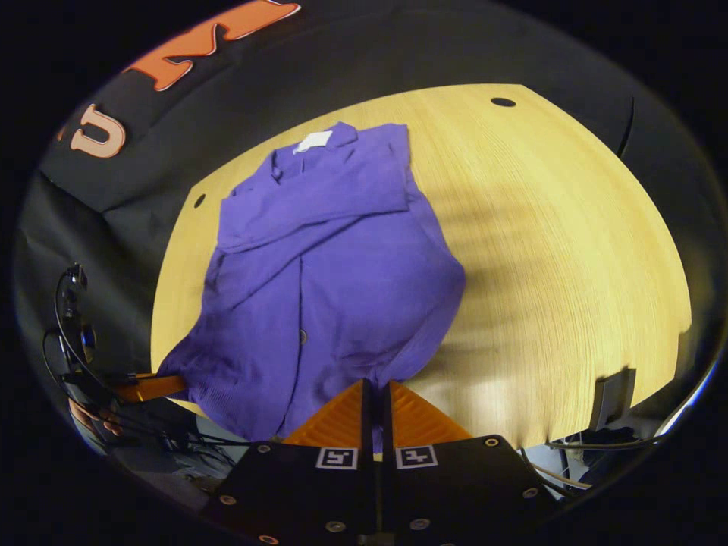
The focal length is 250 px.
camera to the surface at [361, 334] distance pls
24.5 centimetres

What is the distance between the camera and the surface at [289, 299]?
28.6 centimetres

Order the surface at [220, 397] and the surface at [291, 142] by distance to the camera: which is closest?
the surface at [220, 397]

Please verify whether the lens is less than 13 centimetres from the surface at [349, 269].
no

